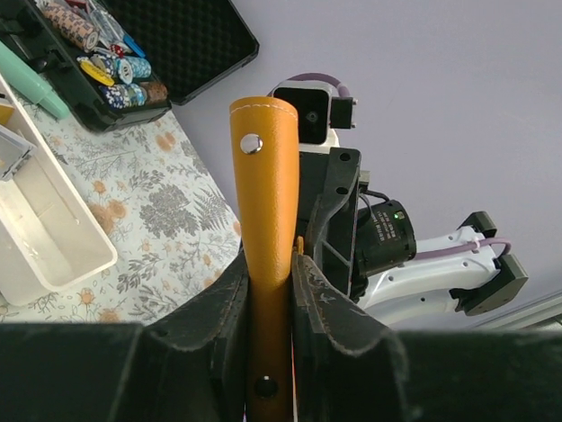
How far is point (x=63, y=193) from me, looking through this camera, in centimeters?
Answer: approx. 41.3 cm
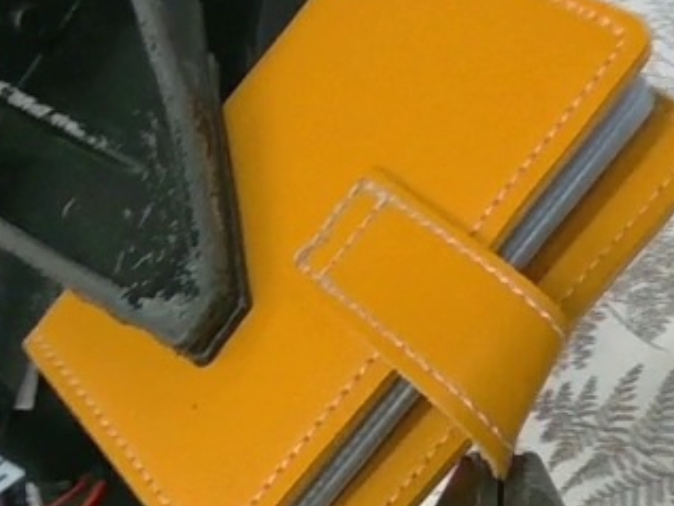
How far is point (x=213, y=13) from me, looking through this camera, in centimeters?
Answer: approx. 21.3 cm
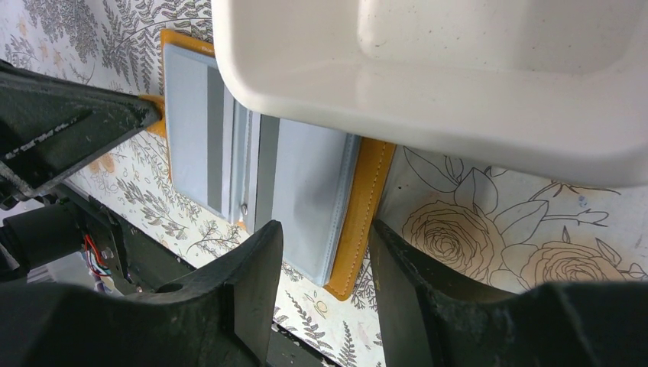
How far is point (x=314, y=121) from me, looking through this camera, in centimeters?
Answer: approx. 7.5 cm
